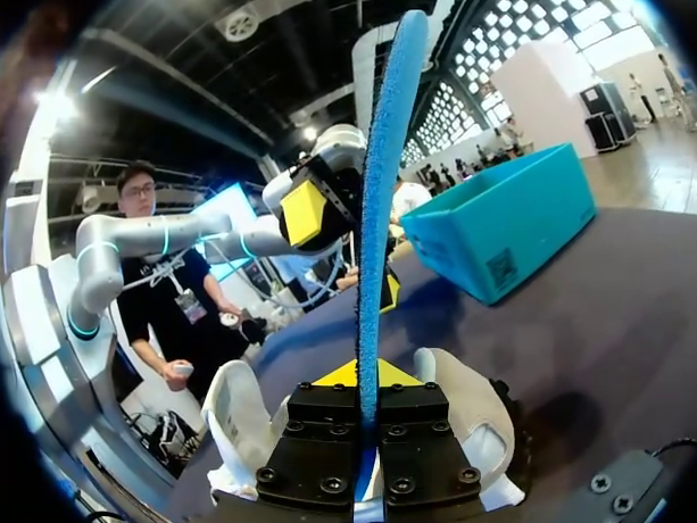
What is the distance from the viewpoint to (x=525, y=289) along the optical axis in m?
0.255

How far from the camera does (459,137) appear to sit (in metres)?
6.319

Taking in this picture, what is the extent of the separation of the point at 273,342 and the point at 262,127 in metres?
6.660

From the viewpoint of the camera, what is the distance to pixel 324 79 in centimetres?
482.7

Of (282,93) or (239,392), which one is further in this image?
(282,93)

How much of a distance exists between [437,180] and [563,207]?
7504 millimetres

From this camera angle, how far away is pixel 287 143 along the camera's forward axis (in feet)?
21.855

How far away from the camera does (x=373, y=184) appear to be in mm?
60

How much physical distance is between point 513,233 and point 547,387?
205 mm

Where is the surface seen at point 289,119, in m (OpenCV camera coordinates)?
(-1.769, -4.054, 5.877)

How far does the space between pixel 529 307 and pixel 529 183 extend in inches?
6.72

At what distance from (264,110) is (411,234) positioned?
252.63 inches

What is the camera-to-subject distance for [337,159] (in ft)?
0.943

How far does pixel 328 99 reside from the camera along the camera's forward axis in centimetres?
564.4

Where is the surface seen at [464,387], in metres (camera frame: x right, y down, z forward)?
(0.048, 0.053, 0.082)

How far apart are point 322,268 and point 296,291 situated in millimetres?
1259

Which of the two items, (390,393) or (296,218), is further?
(296,218)

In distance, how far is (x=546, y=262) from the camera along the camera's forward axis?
10.48 inches

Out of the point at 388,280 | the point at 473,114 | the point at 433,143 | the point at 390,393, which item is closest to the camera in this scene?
the point at 390,393

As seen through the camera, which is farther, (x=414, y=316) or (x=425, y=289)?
(x=425, y=289)

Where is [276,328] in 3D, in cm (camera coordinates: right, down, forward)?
(-131.4, 118.5, 409.3)

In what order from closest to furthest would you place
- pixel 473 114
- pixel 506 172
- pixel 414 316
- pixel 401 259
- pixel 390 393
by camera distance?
pixel 390 393 → pixel 414 316 → pixel 506 172 → pixel 401 259 → pixel 473 114

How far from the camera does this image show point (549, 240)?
260 millimetres
